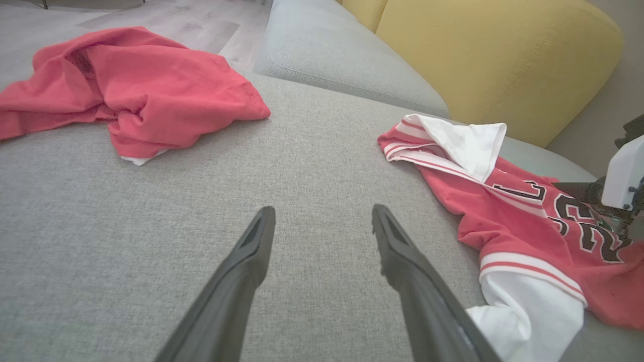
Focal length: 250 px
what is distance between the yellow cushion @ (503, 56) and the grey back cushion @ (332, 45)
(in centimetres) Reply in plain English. A string stretched from the yellow cushion @ (503, 56) to the grey back cushion @ (332, 45) would measure 43.9 cm.
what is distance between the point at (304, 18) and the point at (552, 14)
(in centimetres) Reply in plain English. A string stretched from the point at (304, 18) to the point at (552, 14) would measure 73.7 cm.
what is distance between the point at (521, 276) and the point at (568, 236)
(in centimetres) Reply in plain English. A string stretched from the point at (521, 276) to the point at (568, 236) would measure 13.4 cm.
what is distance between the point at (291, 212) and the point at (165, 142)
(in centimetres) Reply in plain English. A string stretched from the point at (291, 212) to the point at (165, 142) would measure 11.0 cm.
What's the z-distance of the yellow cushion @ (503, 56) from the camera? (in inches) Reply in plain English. The yellow cushion @ (503, 56) sits 23.3 in from the camera.
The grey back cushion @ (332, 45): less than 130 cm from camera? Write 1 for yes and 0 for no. 1
